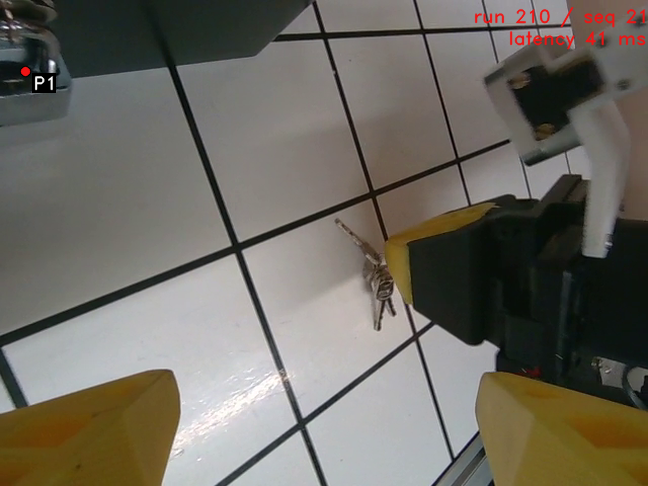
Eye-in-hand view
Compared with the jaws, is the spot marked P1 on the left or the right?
Left.
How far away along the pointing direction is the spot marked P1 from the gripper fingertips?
3 in.
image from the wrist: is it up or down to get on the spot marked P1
Up.
